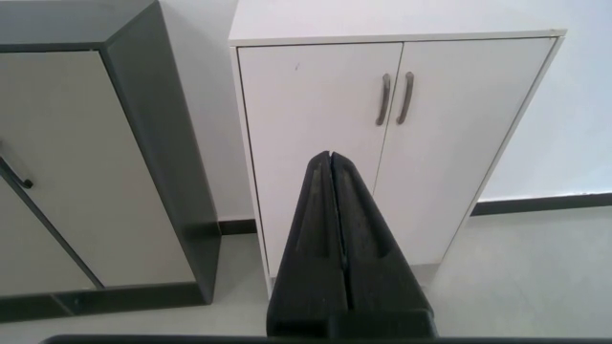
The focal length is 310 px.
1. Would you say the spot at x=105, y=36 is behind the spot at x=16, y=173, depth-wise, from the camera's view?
No
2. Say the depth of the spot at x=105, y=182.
The distance between the lens and the spot at x=105, y=182 is 0.586 metres.
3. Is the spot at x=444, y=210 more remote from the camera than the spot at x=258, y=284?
No
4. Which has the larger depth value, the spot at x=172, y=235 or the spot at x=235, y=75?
Of the two, the spot at x=172, y=235 and the spot at x=235, y=75, the farther is the spot at x=172, y=235.
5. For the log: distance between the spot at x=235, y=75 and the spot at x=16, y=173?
Measured point to point, the spot at x=235, y=75 and the spot at x=16, y=173 are 0.445 metres apart.
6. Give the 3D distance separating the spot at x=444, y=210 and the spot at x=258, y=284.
The spot at x=444, y=210 and the spot at x=258, y=284 are 0.593 metres apart.
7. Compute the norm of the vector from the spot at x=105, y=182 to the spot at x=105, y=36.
The Euclidean distance from the spot at x=105, y=182 to the spot at x=105, y=36 measures 0.269 metres.
